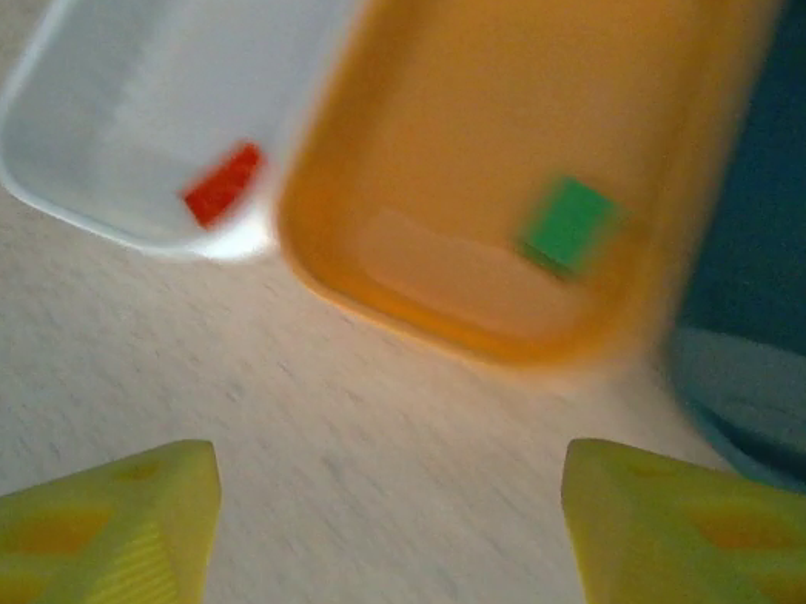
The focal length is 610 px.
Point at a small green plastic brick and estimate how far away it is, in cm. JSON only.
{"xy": [575, 222], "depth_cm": 27.8}
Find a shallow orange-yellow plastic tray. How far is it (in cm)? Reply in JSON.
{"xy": [566, 22], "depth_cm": 31.3}
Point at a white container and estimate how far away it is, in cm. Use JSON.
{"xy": [188, 39], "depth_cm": 36.4}
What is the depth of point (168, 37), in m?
0.368
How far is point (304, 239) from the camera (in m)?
0.274
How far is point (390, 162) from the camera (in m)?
0.317
